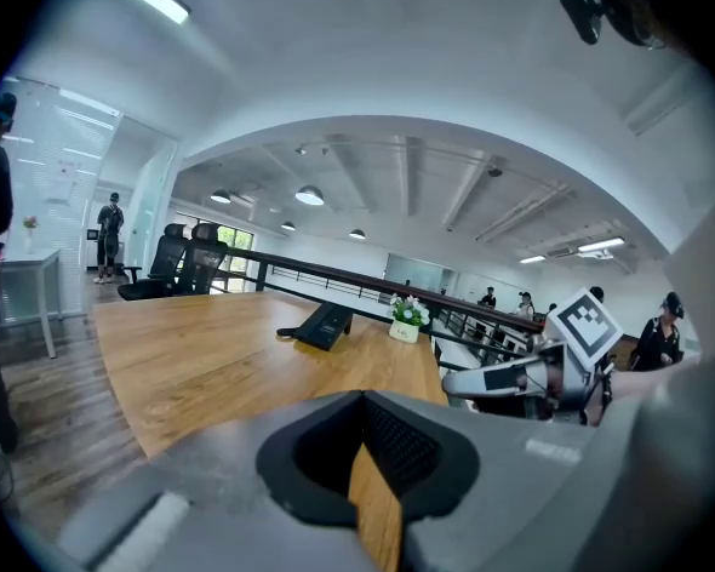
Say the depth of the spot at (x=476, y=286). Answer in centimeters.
488.9 centimeters
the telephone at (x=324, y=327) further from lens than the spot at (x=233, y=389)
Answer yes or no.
yes
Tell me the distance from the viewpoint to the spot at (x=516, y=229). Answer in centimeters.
396.1 centimeters
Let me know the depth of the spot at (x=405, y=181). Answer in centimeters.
384.6 centimeters
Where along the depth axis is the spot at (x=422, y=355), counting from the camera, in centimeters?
63.0 centimeters
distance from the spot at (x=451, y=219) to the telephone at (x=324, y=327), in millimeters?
5386 millimeters
